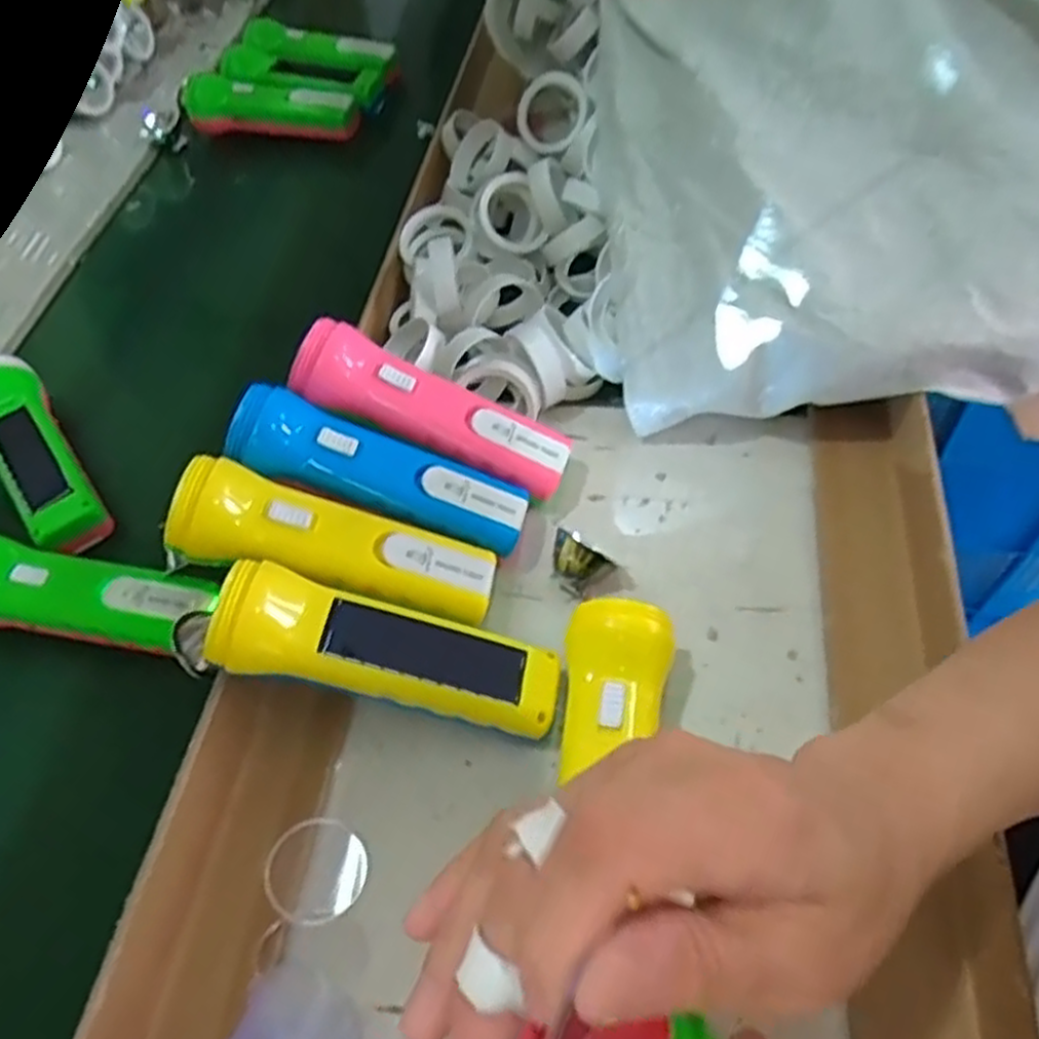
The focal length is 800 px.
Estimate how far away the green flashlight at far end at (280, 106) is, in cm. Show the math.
Edges: (180, 97), (359, 125)
Real span ≈ 17.3 cm
Span in the image = √((359 − 180)² + (125 − 97)²) = 181 px
Distance from the camera = focal length × real span / span in the image = 800 × 17.3 / 181 = 76.5 cm
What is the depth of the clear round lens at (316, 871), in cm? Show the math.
Edges: (316, 816), (316, 926)
Real span ≈ 4.8 cm
Span in the image = 926 − 816 = 110 px
Distance from the camera = focal length × real span / span in the image = 800 × 4.8 / 110 = 34.9 cm
